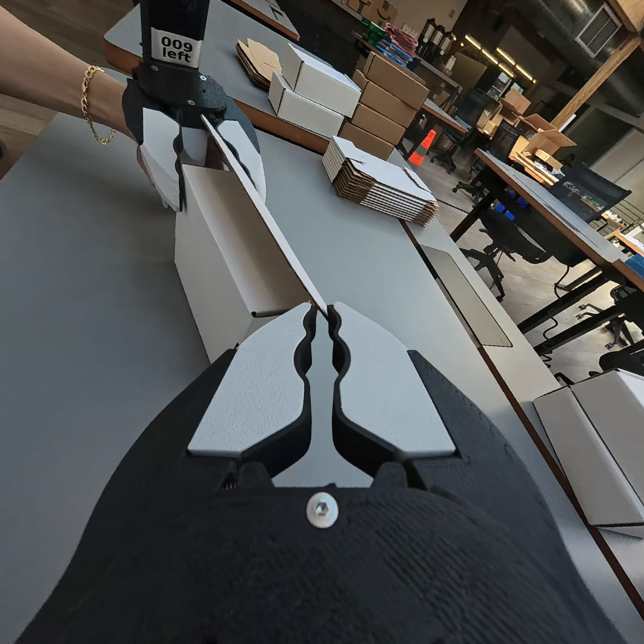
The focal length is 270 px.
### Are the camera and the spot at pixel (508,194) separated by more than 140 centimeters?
Yep.

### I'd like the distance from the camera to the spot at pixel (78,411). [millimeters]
I'd estimate 177 millimeters.

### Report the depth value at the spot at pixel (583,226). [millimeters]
The spot at pixel (583,226) sits about 1665 millimeters away.

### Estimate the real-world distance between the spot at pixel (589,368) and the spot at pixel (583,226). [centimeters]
Around 144.3 centimeters, point to point.

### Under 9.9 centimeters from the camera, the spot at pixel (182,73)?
Nope.

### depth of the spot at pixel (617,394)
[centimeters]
Estimated at 32.0 centimeters.

